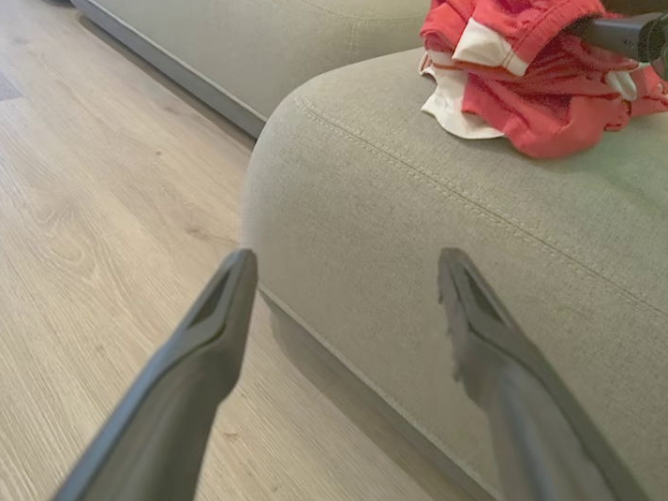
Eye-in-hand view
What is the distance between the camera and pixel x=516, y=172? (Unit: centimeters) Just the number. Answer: 33.8
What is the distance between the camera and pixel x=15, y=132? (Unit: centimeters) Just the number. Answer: 88.1
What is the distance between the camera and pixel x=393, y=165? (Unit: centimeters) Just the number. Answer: 36.7
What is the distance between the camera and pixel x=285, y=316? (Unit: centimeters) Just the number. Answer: 53.0
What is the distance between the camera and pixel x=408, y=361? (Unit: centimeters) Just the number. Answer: 40.6
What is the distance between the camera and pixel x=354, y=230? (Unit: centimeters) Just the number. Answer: 39.4
